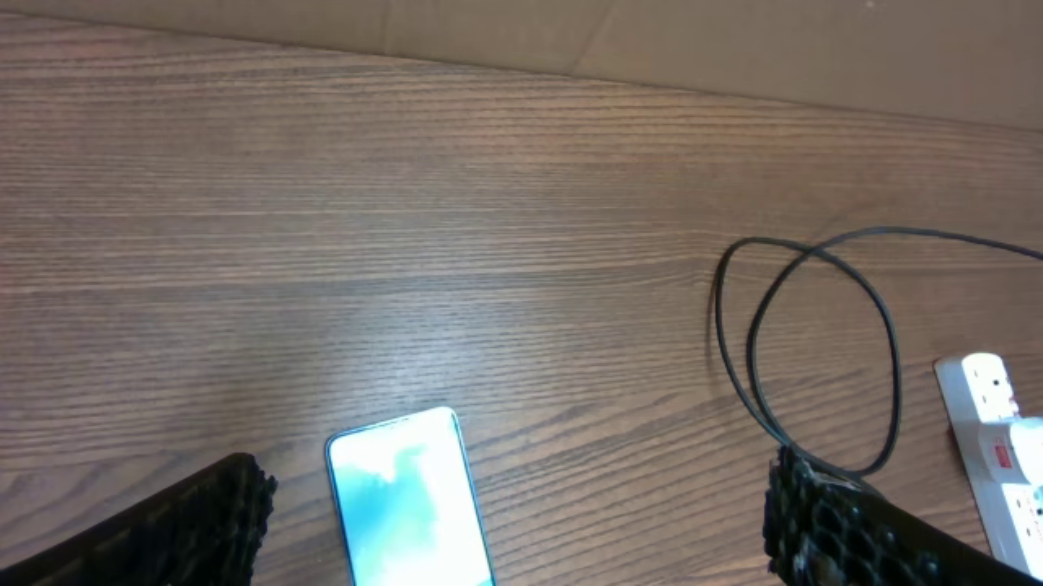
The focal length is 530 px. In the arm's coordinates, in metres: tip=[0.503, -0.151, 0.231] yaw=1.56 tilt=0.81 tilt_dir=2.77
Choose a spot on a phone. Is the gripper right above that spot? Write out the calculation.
Phone: pixel (400, 472)
Going straight down, the gripper lands at: (381, 457)
Gap right in the image ≈ 0.012 m
Gap up in the image ≈ -0.009 m
Image right, in the arm's axes = (cos(yaw), sin(yaw)) = (cos(1.56), sin(1.56)) = (0.011, 1.000)
Image up, in the arm's axes = (-sin(yaw), cos(yaw)) = (-1.000, 0.011)
Move = gap right * image right + gap up * image up = 0.012 * (0.011, 1.000) + (-0.009) * (-1.000, 0.011) = (0.009, 0.012) m
Goal = tip + move = (0.503, -0.151) + (0.009, 0.012) = (0.512, -0.139) m
Length of the move = sqrt(0.009^2 + 0.012^2) = 0.015 m
Lined up (within 0.02 m)? 0.015 < 0.02, so yes
